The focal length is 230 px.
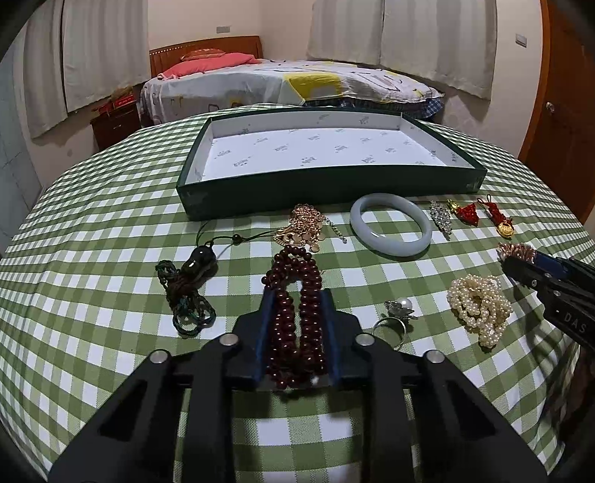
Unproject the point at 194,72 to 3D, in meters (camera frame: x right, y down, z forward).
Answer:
(-0.870, -1.423, 1.428)

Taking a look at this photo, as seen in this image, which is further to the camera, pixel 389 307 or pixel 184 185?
pixel 184 185

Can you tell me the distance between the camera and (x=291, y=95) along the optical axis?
20.62 inches

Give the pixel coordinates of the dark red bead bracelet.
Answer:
(294, 297)

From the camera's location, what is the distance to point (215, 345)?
2.95 inches

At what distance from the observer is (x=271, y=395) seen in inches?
3.66

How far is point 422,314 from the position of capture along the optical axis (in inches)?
4.82

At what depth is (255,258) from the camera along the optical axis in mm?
154

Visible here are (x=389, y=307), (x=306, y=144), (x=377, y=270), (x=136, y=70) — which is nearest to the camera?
(x=389, y=307)

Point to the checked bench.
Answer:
(91, 259)

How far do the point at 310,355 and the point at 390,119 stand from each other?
0.399 metres

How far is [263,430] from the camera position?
8.0cm

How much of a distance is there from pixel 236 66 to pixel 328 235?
2.265 metres

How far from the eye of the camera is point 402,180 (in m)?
0.192

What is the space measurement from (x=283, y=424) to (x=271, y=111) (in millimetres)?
366

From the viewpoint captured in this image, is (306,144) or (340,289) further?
(306,144)

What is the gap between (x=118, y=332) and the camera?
107 mm

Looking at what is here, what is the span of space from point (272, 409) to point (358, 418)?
41 mm

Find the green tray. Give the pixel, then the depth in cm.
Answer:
[328, 184], 18.0 cm

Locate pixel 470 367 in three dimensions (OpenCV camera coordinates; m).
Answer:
(0.102, 0.075, 0.093)
